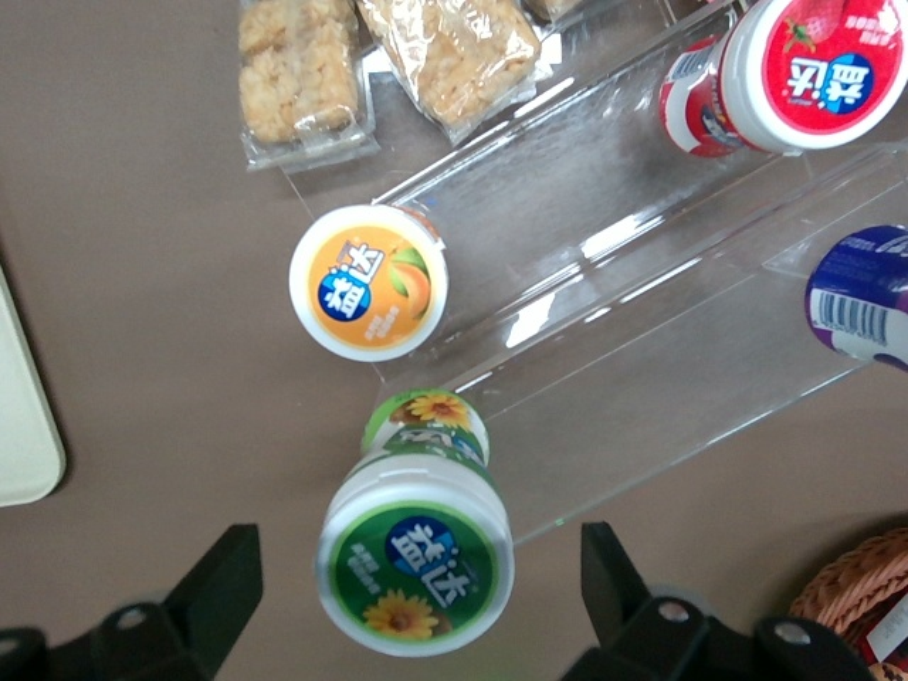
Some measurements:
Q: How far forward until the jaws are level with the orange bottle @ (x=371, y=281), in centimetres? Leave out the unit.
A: 4.1
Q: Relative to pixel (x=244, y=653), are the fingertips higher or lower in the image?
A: Higher
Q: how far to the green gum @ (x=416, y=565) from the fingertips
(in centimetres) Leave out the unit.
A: 1.3
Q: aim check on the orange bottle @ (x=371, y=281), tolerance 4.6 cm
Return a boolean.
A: False
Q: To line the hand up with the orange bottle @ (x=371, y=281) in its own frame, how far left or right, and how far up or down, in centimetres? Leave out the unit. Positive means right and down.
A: [-2.1, -6.9]
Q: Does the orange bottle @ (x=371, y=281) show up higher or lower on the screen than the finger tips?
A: Higher
